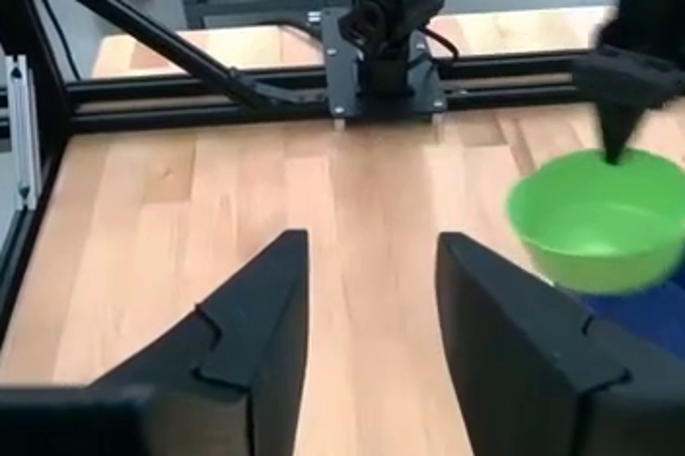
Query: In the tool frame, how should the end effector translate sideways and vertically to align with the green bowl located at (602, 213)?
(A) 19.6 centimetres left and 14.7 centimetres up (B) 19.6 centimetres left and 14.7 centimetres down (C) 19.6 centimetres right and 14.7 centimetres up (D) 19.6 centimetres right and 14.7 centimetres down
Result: D
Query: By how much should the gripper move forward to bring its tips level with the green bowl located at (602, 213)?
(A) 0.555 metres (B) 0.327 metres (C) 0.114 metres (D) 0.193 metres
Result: B
